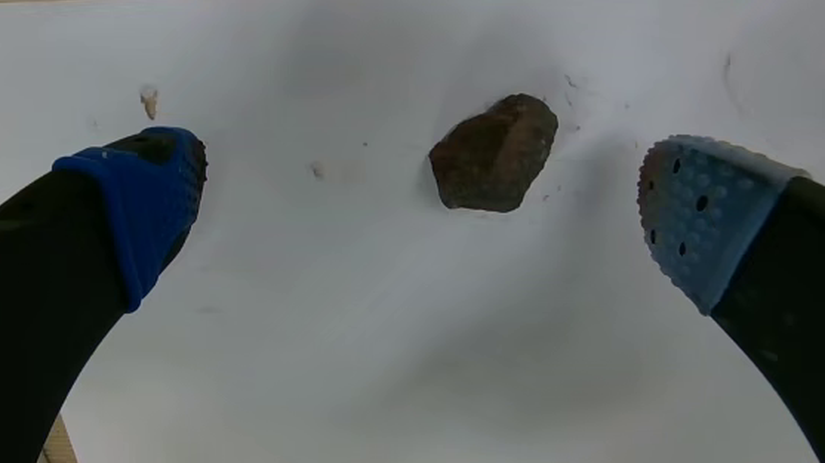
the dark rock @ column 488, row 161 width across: 31mm
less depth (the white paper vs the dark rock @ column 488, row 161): the dark rock
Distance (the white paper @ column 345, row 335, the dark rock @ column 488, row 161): 74mm
